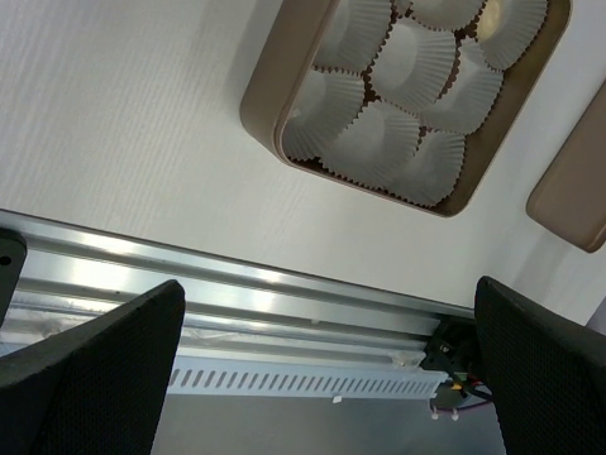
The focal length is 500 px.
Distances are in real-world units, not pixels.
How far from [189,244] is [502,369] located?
27.0 cm

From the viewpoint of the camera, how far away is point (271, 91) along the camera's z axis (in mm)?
292

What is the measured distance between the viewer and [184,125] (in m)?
0.313

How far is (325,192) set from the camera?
1.270 feet

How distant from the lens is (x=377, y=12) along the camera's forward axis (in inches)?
11.99

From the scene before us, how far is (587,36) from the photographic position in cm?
43.8

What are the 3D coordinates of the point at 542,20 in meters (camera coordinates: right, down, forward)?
(0.180, -0.156, 0.356)

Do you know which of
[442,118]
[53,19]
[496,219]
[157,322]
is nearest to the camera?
[157,322]

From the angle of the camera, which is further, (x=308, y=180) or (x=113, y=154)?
(x=308, y=180)

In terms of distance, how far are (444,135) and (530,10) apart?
111 mm

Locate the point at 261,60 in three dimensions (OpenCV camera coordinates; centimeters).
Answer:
(-2.6, -10.5, 30.9)

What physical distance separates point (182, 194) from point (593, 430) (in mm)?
293

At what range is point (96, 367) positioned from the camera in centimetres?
9.9

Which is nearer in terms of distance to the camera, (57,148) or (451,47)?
(57,148)

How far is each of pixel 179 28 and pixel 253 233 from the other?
0.152 metres

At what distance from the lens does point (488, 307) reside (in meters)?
0.129

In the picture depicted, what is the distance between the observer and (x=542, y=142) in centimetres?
47.8

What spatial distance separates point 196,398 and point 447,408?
13.82 inches

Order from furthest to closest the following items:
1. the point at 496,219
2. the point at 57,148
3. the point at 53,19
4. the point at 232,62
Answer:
the point at 496,219, the point at 232,62, the point at 57,148, the point at 53,19

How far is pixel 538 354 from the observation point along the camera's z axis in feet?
0.317

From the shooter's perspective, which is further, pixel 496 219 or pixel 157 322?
pixel 496 219

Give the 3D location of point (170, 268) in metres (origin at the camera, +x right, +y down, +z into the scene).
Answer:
(-0.094, 0.029, 0.355)

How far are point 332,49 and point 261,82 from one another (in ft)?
0.171
